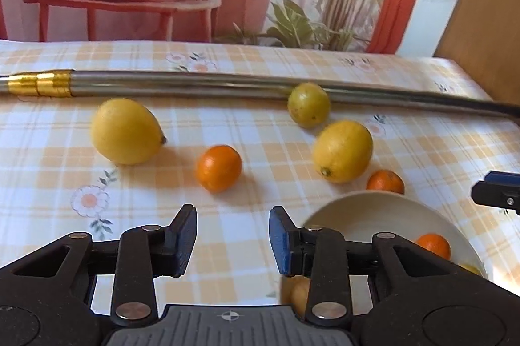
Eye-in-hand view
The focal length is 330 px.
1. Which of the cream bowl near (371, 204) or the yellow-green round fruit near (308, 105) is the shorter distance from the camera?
the cream bowl
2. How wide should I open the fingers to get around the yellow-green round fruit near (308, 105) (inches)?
2 inches
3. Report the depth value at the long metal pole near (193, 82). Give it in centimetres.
36 centimetres
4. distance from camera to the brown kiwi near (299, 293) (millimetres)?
199 millimetres
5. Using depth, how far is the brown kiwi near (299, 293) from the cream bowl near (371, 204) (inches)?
4 inches
